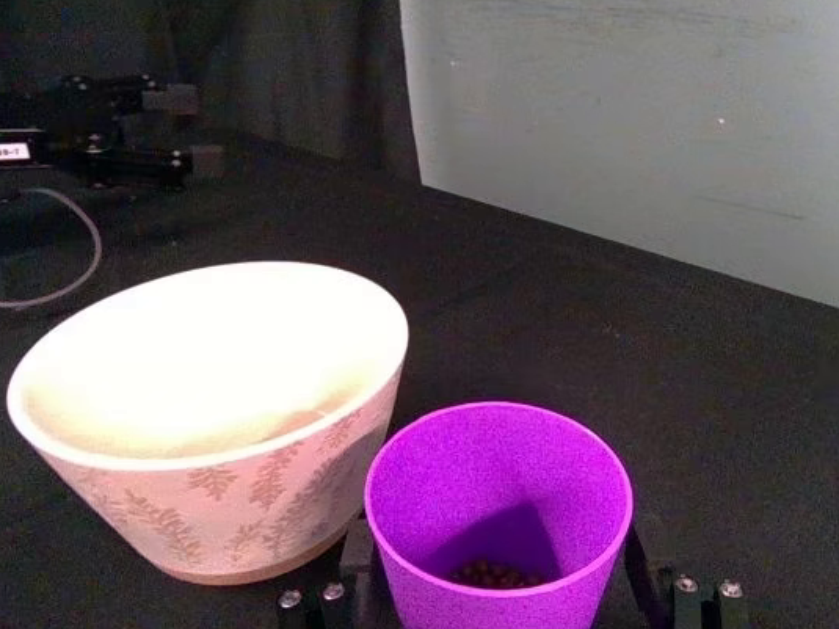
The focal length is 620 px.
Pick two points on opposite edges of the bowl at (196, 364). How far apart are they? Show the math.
Physical span ≈ 13.1 cm
Opposite edges: (108, 521), (354, 275)
Span in pixels = sqrt((354 - 108)^2 + (521 - 275)^2) = 348 px
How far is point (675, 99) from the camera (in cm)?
69.9
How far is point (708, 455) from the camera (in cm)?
27.9
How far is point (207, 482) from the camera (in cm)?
16.9
